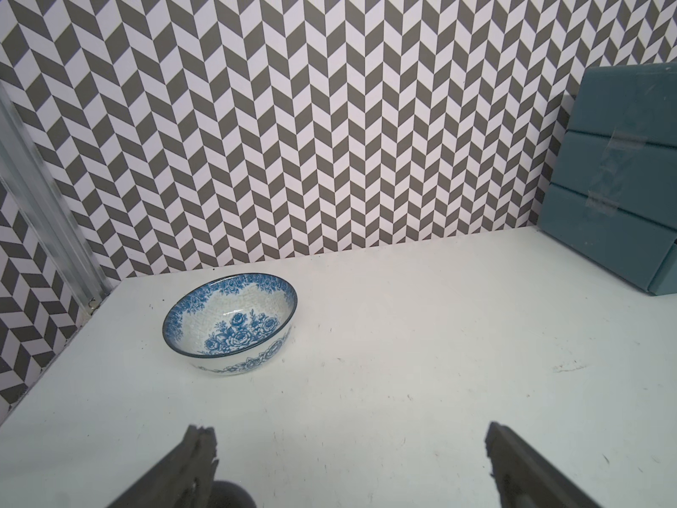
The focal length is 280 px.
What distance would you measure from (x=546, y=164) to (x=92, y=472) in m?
0.701

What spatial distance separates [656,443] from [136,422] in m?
0.423

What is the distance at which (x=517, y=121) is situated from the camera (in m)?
0.469

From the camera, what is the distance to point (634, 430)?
0.220 metres

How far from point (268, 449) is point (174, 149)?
360 millimetres

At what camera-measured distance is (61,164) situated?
1.204 feet

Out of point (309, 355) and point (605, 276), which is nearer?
point (309, 355)

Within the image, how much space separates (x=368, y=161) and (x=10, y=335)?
49.3 cm

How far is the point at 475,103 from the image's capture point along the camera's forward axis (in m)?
0.445

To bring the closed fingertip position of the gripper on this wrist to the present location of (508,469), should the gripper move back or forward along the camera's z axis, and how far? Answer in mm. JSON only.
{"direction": "back", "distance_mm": 19}

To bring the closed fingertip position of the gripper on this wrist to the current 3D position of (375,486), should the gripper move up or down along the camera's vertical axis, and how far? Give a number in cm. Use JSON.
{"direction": "down", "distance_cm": 9.7}

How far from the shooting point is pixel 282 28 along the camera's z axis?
35.8 cm

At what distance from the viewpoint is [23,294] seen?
33.5 cm

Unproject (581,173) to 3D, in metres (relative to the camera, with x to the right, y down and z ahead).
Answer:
(0.365, -0.113, 0.442)

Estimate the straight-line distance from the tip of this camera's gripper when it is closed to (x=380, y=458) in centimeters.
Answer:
14.9

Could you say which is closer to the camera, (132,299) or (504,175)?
(132,299)

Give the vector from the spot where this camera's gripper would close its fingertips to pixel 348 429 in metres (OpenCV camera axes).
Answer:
(0.009, 0.080, 0.136)

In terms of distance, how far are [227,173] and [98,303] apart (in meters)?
0.278

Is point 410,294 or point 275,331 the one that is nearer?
point 275,331

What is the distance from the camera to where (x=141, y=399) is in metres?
0.259

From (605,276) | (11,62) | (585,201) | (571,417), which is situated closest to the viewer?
(571,417)

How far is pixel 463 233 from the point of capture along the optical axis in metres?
0.534

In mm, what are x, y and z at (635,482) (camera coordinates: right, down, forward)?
(205, 148, 189)

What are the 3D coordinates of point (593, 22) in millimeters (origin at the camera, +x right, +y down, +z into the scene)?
(361, -309, 431)

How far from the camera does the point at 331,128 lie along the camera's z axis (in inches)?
16.36

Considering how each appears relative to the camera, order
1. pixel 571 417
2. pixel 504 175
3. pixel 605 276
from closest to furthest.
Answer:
pixel 571 417 → pixel 605 276 → pixel 504 175

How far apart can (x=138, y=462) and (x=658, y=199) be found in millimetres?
598
